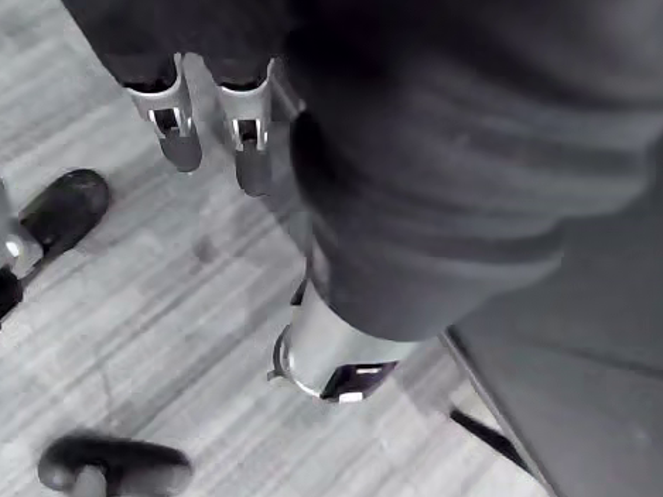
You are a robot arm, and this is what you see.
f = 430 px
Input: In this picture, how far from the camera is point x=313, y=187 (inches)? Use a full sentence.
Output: The depth of point x=313, y=187 is 3 inches.
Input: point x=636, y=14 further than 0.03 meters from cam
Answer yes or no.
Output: yes
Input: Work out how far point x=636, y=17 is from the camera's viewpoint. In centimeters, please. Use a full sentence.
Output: The depth of point x=636, y=17 is 4 centimeters.
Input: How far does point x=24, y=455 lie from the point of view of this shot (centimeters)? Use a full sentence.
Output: Point x=24, y=455 sits 51 centimeters from the camera.
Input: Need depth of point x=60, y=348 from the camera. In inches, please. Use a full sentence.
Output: The z-distance from the camera to point x=60, y=348 is 21 inches.
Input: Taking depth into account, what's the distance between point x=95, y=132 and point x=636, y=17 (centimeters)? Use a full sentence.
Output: The distance from point x=95, y=132 to point x=636, y=17 is 59 centimeters.
